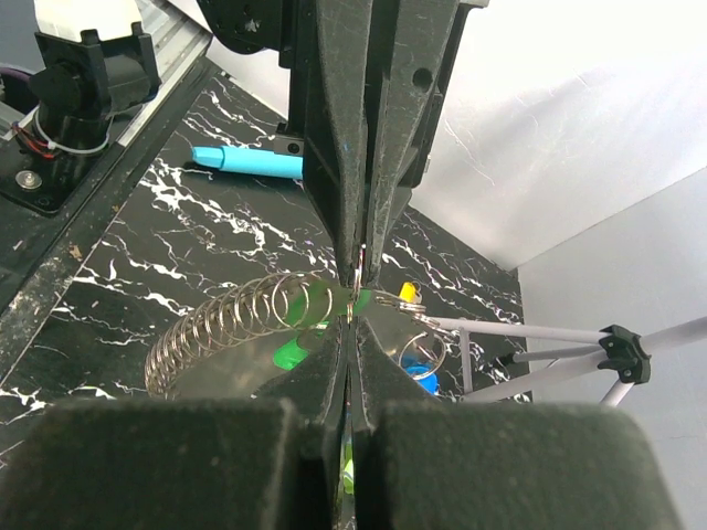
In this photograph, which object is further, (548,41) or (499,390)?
(548,41)

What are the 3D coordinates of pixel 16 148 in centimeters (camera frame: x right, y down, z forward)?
(-32.8, -11.7, 41.6)

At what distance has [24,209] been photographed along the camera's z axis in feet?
1.325

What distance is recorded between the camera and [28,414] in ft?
1.103

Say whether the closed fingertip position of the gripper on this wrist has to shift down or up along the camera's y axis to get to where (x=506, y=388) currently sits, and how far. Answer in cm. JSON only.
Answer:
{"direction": "down", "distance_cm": 13.1}

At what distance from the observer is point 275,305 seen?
0.569ft

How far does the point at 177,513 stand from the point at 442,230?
2.694 feet

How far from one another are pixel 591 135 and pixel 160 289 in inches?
26.68

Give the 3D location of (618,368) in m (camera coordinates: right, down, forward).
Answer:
(0.263, 0.099, 0.428)

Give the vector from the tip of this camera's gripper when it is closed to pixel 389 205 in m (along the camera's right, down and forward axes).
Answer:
(0.015, -0.043, 0.013)

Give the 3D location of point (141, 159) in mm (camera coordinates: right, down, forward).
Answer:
(-246, -128, 500)

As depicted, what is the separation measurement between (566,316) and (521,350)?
10.3cm

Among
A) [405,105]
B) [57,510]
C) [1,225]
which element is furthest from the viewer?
[1,225]

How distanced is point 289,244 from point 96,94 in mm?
278

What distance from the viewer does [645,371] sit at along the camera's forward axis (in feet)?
1.397

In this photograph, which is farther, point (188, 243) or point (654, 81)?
point (654, 81)

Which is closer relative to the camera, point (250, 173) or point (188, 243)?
point (188, 243)

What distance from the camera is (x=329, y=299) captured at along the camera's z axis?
0.544 ft

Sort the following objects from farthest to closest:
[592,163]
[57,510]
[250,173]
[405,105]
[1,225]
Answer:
[592,163] → [250,173] → [1,225] → [405,105] → [57,510]

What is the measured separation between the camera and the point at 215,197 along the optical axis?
21.24 inches

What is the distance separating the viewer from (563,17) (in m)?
0.571

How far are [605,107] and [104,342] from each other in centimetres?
73.8

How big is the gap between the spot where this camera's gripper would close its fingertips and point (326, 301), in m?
0.021

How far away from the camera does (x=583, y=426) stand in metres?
0.032

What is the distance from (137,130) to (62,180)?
0.118 m

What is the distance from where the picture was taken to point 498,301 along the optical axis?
32.86 inches

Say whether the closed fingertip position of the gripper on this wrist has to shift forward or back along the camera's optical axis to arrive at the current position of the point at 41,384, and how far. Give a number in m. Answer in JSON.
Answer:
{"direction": "forward", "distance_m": 0.200}
